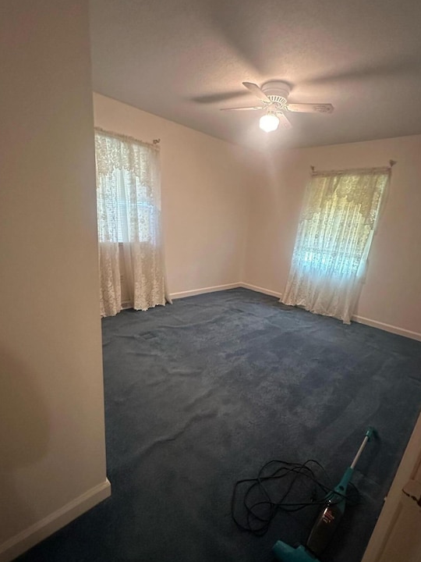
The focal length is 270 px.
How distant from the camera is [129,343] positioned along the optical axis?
8.53 ft

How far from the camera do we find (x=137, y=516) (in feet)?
3.60

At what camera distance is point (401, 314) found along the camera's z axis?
3.45 meters

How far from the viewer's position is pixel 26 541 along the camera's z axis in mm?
926

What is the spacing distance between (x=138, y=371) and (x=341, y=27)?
2.57 metres

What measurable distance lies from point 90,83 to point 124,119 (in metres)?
2.54

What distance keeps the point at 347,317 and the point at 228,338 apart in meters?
1.84

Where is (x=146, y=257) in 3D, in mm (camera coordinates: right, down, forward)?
(-830, -283, 3450)

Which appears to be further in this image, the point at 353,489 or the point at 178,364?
the point at 178,364

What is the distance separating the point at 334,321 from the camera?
3.76 m

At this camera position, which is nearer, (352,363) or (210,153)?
(352,363)

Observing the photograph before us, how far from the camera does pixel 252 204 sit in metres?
4.82

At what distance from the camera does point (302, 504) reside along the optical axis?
124 cm

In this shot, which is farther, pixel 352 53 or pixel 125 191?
pixel 125 191

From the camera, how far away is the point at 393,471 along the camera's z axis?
1.48m

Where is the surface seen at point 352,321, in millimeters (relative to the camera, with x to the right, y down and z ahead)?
(1974, 592, 3785)

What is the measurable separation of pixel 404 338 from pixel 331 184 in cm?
219

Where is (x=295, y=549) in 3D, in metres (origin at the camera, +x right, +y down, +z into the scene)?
(0.33, 1.06, 0.99)

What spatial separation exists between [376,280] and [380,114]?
1889 mm

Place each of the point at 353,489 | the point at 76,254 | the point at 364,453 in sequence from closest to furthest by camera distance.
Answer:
the point at 76,254, the point at 353,489, the point at 364,453

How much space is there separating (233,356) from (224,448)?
1.08 m

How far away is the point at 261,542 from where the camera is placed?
106 centimetres

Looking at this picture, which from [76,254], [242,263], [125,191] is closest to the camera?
[76,254]
